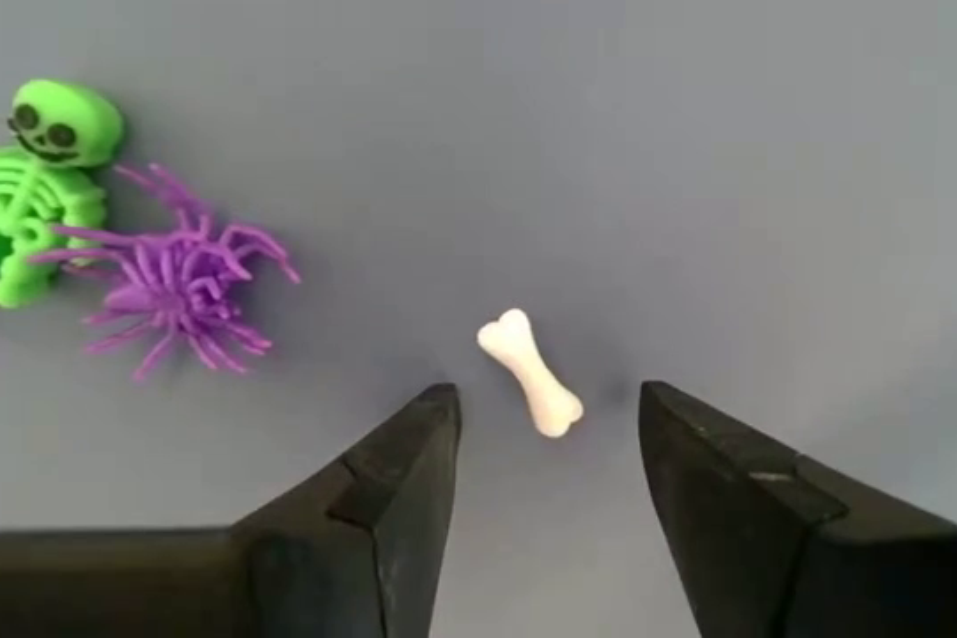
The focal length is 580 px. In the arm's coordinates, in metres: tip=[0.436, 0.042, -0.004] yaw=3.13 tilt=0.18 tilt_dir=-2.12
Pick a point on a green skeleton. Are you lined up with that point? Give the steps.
Green skeleton: at (15, 186)
Going straight down, the gripper lands at: (541, 417)
Error right in the picture ≈ -0.078 m
Error up in the picture ≈ 0.042 m
Picture right, in the arm's axes = (cos(yaw), sin(yaw)) = (cos(3.13), sin(3.13)) = (-1.000, 0.012)
Picture up, in the arm's axes = (-sin(yaw), cos(yaw)) = (-0.012, -1.000)
Move = error right × picture right + error up × picture up = -0.078 × (-1.000, 0.012) + 0.042 × (-0.012, -1.000) = (0.077, -0.043) m
Target = tip + move = (0.436, 0.042) + (0.077, -0.043) = (0.513, -0.001) m
Distance to move = √(0.077² + (-0.043)²) = 0.088 m
Lined up (within 0.02 m)? 0.088 ≥ 0.02, so no
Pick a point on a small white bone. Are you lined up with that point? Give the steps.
Small white bone: at (530, 371)
Going straight down, the gripper lands at: (541, 417)
Error right in the picture ≈ -0.003 m
Error up in the picture ≈ 0.010 m
Picture right, in the arm's axes = (cos(yaw), sin(yaw)) = (cos(3.13), sin(3.13)) = (-1.000, 0.012)
Picture up, in the arm's axes = (-sin(yaw), cos(yaw)) = (-0.012, -1.000)
Move = error right × picture right + error up × picture up = -0.003 × (-1.000, 0.012) + 0.010 × (-0.012, -1.000) = (0.003, -0.010) m
Target = tip + move = (0.436, 0.042) + (0.003, -0.010) = (0.439, 0.032) m
Distance to move = √(0.003² + (-0.010)²) = 0.010 m
Lined up (within 0.02 m)? 0.010 < 0.02, so yes
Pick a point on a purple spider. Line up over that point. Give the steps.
Purple spider: at (179, 282)
Going straight down, the gripper lands at: (541, 417)
Error right in the picture ≈ -0.059 m
Error up in the picture ≈ 0.027 m
Picture right, in the arm's axes = (cos(yaw), sin(yaw)) = (cos(3.13), sin(3.13)) = (-1.000, 0.012)
Picture up, in the arm's axes = (-sin(yaw), cos(yaw)) = (-0.012, -1.000)
Move = error right × picture right + error up × picture up = -0.059 × (-1.000, 0.012) + 0.027 × (-0.012, -1.000) = (0.059, -0.028) m
Target = tip + move = (0.436, 0.042) + (0.059, -0.028) = (0.495, 0.014) m
Distance to move = √(0.059² + (-0.028)²) = 0.065 m
Lined up before moving (within 0.02 m)? 0.065 ≥ 0.02, so no
